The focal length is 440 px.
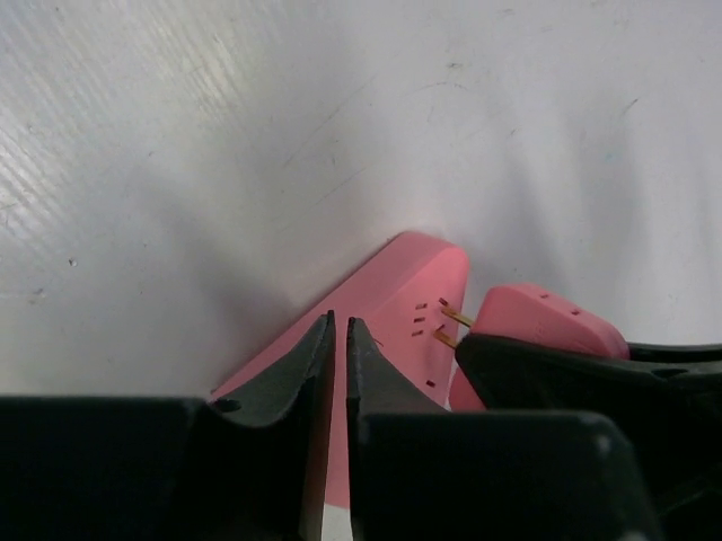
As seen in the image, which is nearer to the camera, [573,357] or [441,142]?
[573,357]

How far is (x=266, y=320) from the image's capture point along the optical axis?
202 millimetres

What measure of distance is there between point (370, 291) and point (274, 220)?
2.02 inches

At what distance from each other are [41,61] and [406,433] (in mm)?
174

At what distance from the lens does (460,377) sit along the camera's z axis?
0.635ft

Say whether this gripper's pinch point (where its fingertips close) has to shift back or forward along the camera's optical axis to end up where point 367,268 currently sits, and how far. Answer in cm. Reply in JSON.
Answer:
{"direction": "forward", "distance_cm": 5.5}

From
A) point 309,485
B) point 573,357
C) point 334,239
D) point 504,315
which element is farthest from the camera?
point 334,239

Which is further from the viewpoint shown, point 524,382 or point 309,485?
point 524,382

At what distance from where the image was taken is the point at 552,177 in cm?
25.4

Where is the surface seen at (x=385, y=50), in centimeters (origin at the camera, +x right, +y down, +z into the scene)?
(1.1, -9.7, 19.1)

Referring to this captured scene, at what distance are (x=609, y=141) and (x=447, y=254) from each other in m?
0.152

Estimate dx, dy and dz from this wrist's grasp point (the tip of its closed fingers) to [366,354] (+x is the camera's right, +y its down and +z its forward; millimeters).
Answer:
(8, 2, -42)

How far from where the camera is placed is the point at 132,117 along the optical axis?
0.158 metres

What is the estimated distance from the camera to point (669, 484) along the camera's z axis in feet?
0.418

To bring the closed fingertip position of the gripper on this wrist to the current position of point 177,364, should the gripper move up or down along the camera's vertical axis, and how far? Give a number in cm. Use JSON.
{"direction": "down", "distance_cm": 2.2}

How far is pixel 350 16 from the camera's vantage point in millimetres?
180

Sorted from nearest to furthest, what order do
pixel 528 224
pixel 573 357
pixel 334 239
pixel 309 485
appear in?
pixel 309 485
pixel 573 357
pixel 334 239
pixel 528 224

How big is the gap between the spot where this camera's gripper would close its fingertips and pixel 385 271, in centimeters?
5.4

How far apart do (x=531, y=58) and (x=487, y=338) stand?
150 mm

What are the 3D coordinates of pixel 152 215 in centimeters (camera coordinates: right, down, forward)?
(-8.0, -2.2, 17.0)

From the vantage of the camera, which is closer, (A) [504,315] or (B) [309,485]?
(B) [309,485]

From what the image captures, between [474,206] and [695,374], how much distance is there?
0.445 feet

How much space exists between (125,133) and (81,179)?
0.023 metres

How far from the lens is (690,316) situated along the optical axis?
36.3cm

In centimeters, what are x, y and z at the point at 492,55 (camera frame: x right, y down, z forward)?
(6.5, -10.7, 21.4)

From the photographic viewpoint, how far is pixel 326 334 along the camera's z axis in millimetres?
126

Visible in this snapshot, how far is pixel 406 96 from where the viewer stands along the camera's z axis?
20.1cm
